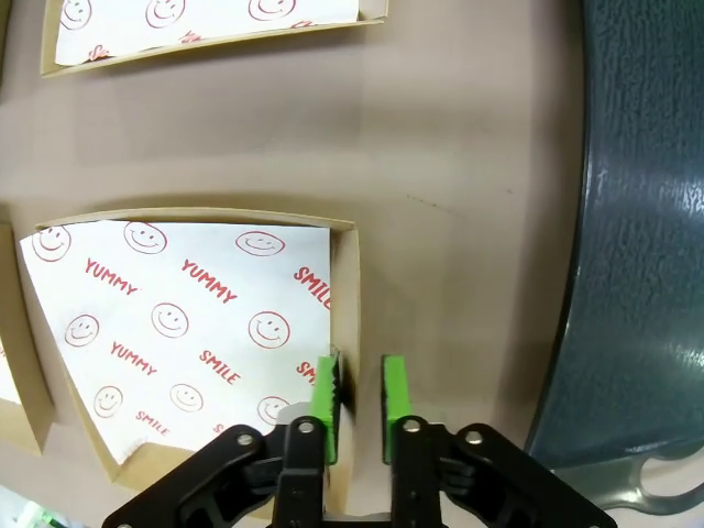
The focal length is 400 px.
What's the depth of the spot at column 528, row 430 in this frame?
approx. 17.9 centimeters
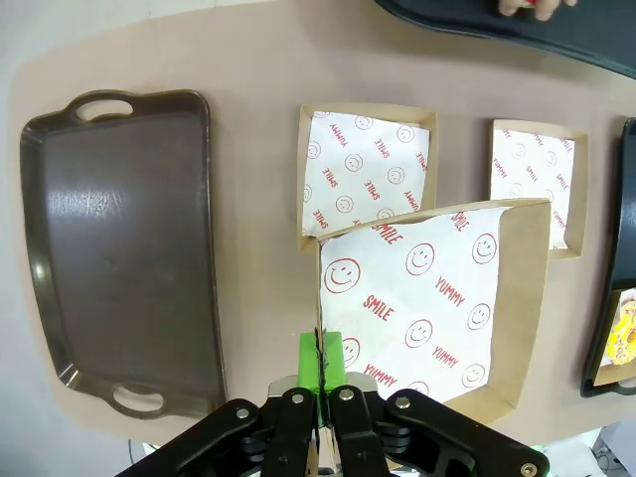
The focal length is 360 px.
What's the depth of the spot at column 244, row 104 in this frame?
approx. 34.9 centimeters
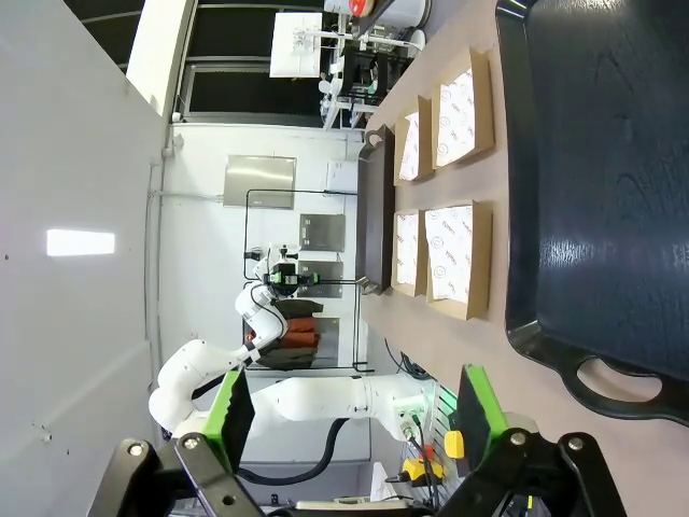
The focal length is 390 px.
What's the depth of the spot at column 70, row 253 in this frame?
approx. 227.2 centimeters
